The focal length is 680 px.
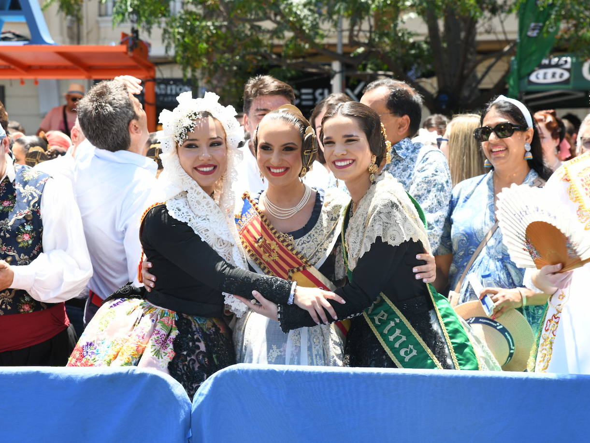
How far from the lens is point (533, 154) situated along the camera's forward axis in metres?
3.55

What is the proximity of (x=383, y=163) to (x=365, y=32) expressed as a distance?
10035mm

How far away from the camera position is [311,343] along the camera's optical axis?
2587 mm

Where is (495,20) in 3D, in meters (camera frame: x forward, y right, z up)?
(14.18, 4.21, 4.23)

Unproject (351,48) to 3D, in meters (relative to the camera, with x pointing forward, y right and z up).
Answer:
(13.73, 1.15, 3.52)

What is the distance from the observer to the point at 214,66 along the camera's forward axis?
11193 mm

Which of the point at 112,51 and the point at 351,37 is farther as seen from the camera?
the point at 351,37

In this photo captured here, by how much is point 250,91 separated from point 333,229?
185 centimetres

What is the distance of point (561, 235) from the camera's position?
2.33 meters

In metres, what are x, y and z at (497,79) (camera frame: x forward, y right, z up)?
(15.03, 4.52, 3.17)

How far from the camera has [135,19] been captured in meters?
11.0

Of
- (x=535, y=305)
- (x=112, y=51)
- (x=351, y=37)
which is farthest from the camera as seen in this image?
(x=351, y=37)

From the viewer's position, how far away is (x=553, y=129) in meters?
5.59

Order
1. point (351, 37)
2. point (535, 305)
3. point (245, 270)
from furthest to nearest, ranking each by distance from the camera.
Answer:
point (351, 37), point (535, 305), point (245, 270)

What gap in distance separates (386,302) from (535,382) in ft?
2.12

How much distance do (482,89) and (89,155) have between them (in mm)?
11377

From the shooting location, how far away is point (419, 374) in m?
2.09

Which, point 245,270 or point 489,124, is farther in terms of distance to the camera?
point 489,124

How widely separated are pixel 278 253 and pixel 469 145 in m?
2.04

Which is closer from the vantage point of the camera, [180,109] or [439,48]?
[180,109]

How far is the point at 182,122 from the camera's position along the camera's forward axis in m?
2.67

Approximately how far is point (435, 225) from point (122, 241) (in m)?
1.58

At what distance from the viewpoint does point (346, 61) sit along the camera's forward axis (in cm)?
1118
